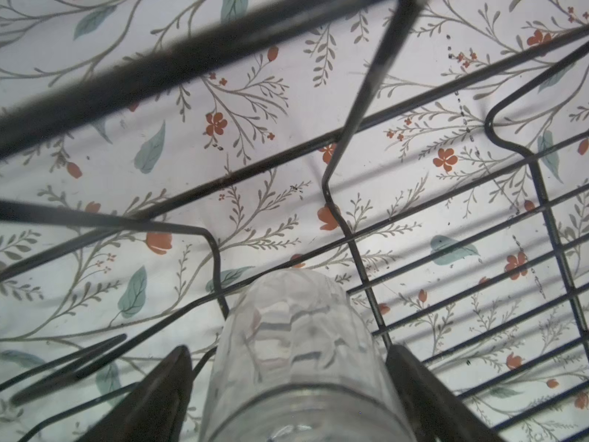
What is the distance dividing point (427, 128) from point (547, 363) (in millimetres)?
168

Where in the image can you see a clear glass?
[296,344]

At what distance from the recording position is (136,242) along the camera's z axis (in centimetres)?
15.1

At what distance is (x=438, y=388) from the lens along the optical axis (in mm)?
69

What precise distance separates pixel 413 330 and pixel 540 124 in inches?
5.85

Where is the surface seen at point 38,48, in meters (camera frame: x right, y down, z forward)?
(-0.150, -0.096, 0.143)

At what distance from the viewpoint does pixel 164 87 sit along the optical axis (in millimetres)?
36

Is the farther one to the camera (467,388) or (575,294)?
(467,388)

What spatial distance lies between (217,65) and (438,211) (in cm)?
16.2

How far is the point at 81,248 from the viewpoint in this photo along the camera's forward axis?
0.150 m

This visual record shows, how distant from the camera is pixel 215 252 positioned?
0.151 metres

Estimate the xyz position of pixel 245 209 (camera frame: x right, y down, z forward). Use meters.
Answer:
(-0.031, -0.007, 0.153)

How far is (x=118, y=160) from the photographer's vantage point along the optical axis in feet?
0.485

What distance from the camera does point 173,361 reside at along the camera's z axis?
3.24 inches

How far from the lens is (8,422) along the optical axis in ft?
0.501

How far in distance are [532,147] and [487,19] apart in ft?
0.264
